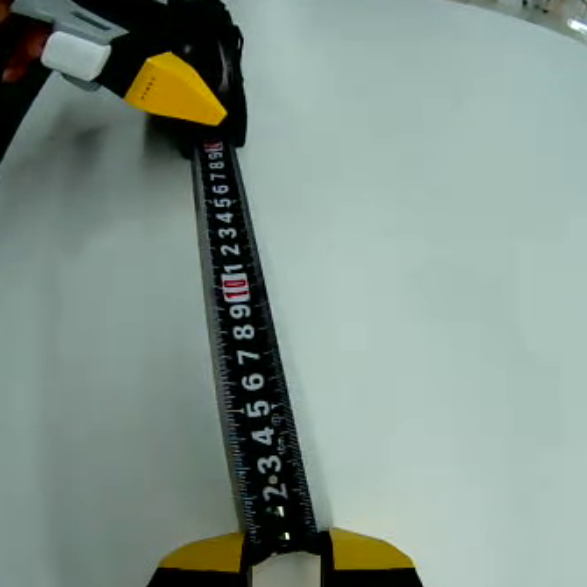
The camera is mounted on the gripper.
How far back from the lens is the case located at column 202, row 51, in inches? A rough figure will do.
6 in
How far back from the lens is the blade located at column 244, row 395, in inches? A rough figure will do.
5 in
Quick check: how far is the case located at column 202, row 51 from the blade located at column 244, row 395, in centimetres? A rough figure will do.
17 cm
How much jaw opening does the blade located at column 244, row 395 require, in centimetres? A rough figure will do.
2 cm
